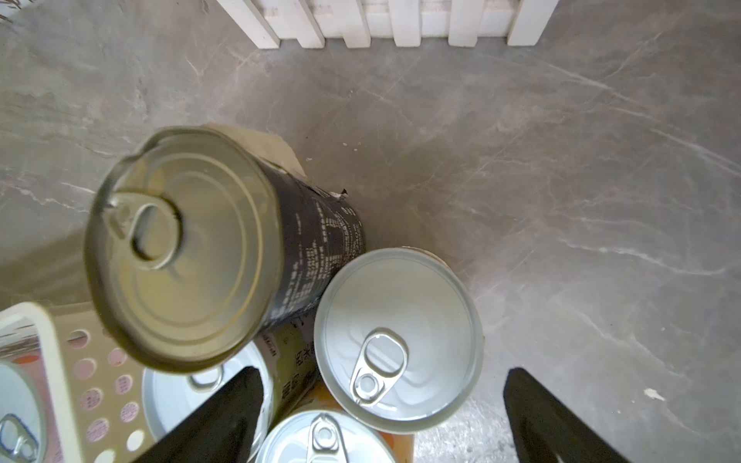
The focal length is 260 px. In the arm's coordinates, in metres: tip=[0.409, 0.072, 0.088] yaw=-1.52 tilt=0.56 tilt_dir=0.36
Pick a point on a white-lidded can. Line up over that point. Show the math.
White-lidded can: at (399, 341)
Spot straight below the gripper: (389, 357)
Gap right in the picture ≈ 0.004 m
Gap up in the picture ≈ 0.008 m
Picture right, in the arm's axes = (cos(yaw), sin(yaw)) = (cos(-1.52), sin(-1.52)) = (0.051, -0.999)
Picture up, in the arm's axes = (-sin(yaw), cos(yaw)) = (0.999, 0.051)
Move = gap right × picture right + gap up × picture up = 0.004 × (0.051, -0.999) + 0.008 × (0.999, 0.051) = (0.008, -0.004) m
Goal = tip + move = (0.409, 0.072) + (0.008, -0.004) = (0.417, 0.068) m
Distance to move = √(0.008² + (-0.004)²) = 0.009 m
Lined up before the move (within 0.02 m)? 0.009 < 0.02, so yes
